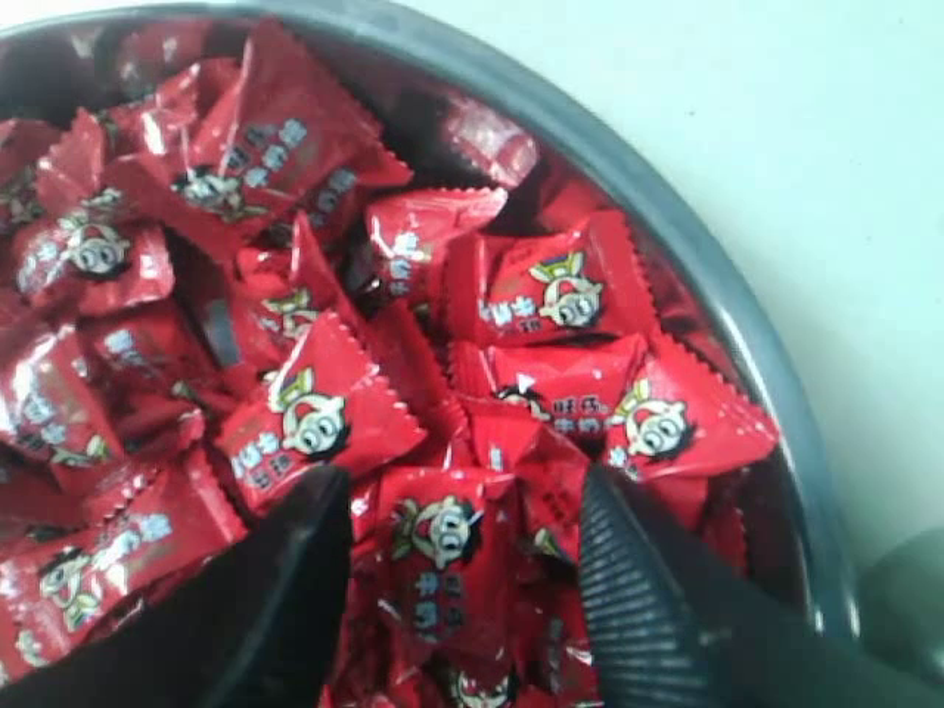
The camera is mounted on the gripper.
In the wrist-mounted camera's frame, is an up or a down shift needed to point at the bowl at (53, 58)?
Up
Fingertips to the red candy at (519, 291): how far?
Approx. 1.7 inches
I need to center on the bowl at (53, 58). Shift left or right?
Left
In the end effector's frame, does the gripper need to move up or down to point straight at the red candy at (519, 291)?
Up
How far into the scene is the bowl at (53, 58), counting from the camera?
Approx. 5.4 inches
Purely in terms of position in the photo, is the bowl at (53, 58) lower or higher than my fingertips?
Higher
